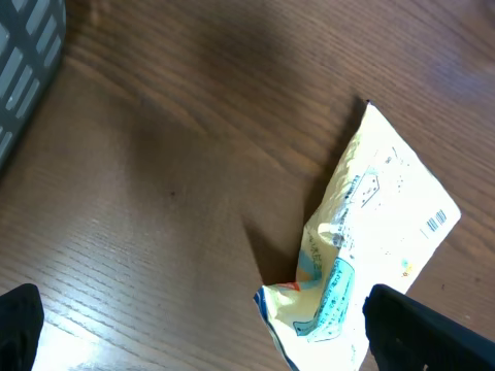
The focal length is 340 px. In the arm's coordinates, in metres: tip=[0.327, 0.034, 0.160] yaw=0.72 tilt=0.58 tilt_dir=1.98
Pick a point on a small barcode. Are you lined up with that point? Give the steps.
Small barcode: pixel (437, 221)
Going straight down, the gripper lands at: (155, 248)
Error right in the picture ≈ 0.221 m
Error up in the picture ≈ 0.023 m
Picture right, in the arm's axes = (cos(yaw), sin(yaw)) = (cos(0.72), sin(0.72)) = (0.752, 0.659)
Picture up, in the arm's axes = (-sin(yaw), cos(yaw)) = (-0.659, 0.752)
Move = error right · picture right + error up · picture up = 0.221 · (0.752, 0.659) + 0.023 · (-0.659, 0.752) = (0.151, 0.163) m
New position = tip + move = (0.327, 0.034) + (0.151, 0.163) = (0.478, 0.197) m
Length of the move = √(0.151² + 0.163²) = 0.222 m
Lined up (within 0.02 m)? 0.222 ≥ 0.02, so no
